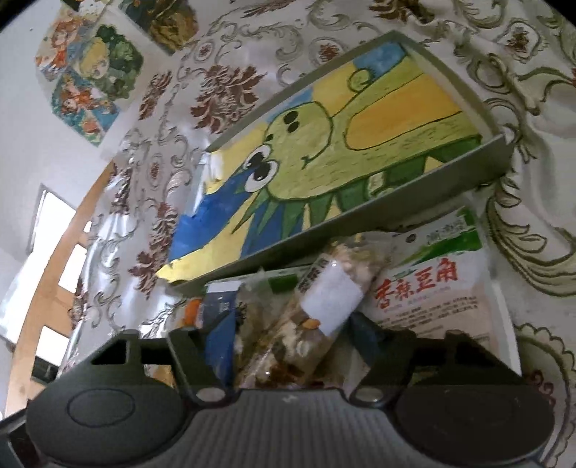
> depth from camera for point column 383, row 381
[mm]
58 mm.
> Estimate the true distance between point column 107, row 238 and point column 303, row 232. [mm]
495 mm.
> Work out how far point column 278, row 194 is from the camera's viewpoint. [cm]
29.1 cm.
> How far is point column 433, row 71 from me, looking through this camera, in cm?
20.1 cm.
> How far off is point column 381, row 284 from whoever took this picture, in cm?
14.9 cm.
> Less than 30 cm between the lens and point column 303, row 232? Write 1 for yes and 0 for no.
1
